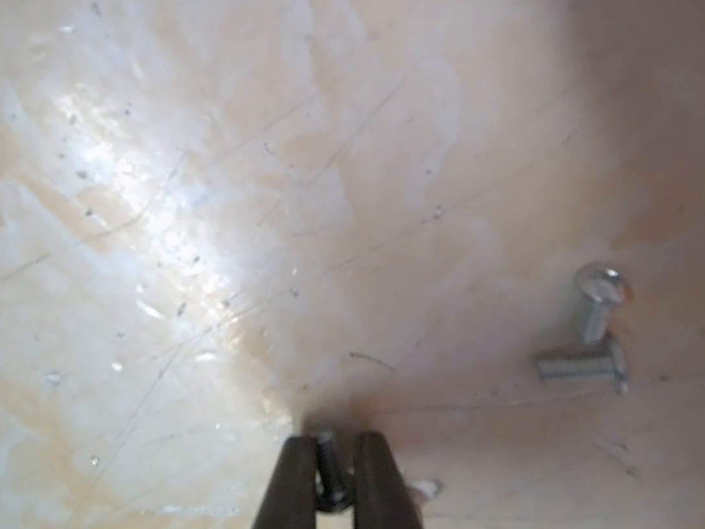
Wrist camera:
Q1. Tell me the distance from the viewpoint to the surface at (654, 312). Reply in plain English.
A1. The picture puts the surface at (654, 312) at a depth of 9.4 cm.

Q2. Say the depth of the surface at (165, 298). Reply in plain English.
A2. The surface at (165, 298) is at a depth of 9.0 cm.

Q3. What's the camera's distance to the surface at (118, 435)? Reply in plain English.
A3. The surface at (118, 435) appears at a camera distance of 10.3 cm.

